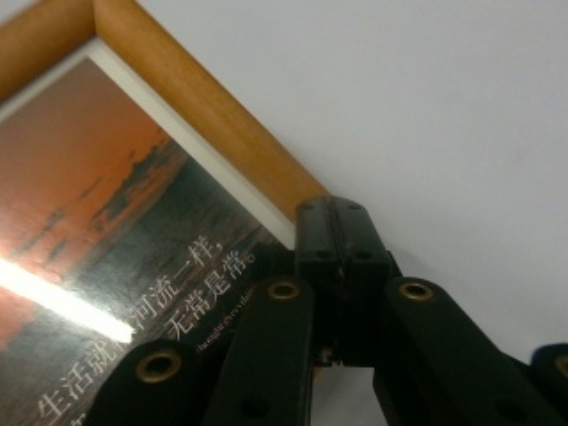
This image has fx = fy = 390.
point (418, 236) observed depth = 0.15 m
point (504, 203) observed depth = 0.16 m
point (499, 82) observed depth = 0.19 m
point (336, 34) observed depth = 0.21 m
point (421, 23) observed depth = 0.21 m
point (355, 141) observed depth = 0.17 m
distance camera to point (489, 38) = 0.21 m
